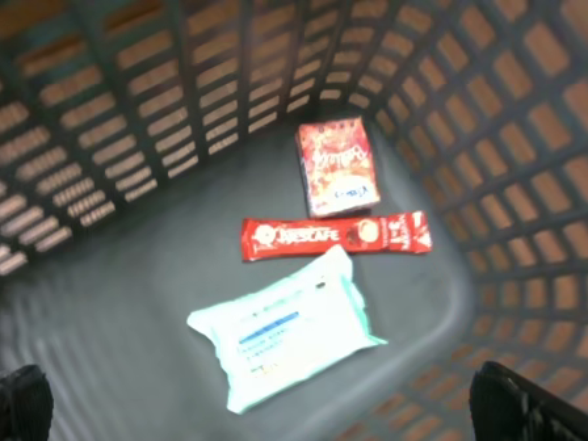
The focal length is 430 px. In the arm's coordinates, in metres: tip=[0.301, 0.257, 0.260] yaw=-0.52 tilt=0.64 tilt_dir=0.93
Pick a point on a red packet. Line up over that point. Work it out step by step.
Red packet: at (334, 145)
Going straight down, the gripper lands at: (234, 335)
Error right in the image ~ 0.075 m
Error up in the image ~ 0.149 m
Image right, in the arm's axes = (cos(yaw), sin(yaw)) = (cos(-0.52), sin(-0.52)) = (0.868, -0.497)
Image up, in the arm's axes = (-sin(yaw), cos(yaw)) = (0.497, 0.868)
Move = error right * image right + error up * image up = 0.075 * (0.868, -0.497) + 0.149 * (0.497, 0.868) = (0.139, 0.092) m
New position = tip + move = (0.301, 0.257) + (0.139, 0.092) = (0.440, 0.349) m
Length of the move = sqrt(0.139**2 + 0.092**2) = 0.167 m
Lined up before moving (within 0.02 m)? 0.167 >= 0.02, so no
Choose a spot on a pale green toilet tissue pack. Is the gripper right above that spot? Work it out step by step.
Pale green toilet tissue pack: at (290, 328)
Going straight down, the gripper lands at: (234, 335)
Error right in the image ~ 0.041 m
Error up in the image ~ 0.005 m
Image right, in the arm's axes = (cos(yaw), sin(yaw)) = (cos(-0.52), sin(-0.52)) = (0.868, -0.497)
Image up, in the arm's axes = (-sin(yaw), cos(yaw)) = (0.497, 0.868)
Move = error right * image right + error up * image up = 0.041 * (0.868, -0.497) + 0.005 * (0.497, 0.868) = (0.038, -0.016) m
New position = tip + move = (0.301, 0.257) + (0.038, -0.016) = (0.339, 0.241) m
Length of the move = sqrt(0.038**2 + (-0.016)**2) = 0.041 m
Lined up (within 0.02 m)? 0.041 >= 0.02, so no
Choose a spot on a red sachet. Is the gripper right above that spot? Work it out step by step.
Red sachet: at (395, 234)
Going straight down, the gripper lands at: (234, 335)
Error right in the image ~ 0.129 m
Error up in the image ~ 0.081 m
Image right, in the arm's axes = (cos(yaw), sin(yaw)) = (cos(-0.52), sin(-0.52)) = (0.868, -0.497)
Image up, in the arm's axes = (-sin(yaw), cos(yaw)) = (0.497, 0.868)
Move = error right * image right + error up * image up = 0.129 * (0.868, -0.497) + 0.081 * (0.497, 0.868) = (0.152, 0.006) m
New position = tip + move = (0.301, 0.257) + (0.152, 0.006) = (0.453, 0.263) m
Length of the move = sqrt(0.152**2 + 0.006**2) = 0.152 m
Lined up (within 0.02 m)? 0.152 >= 0.02, so no
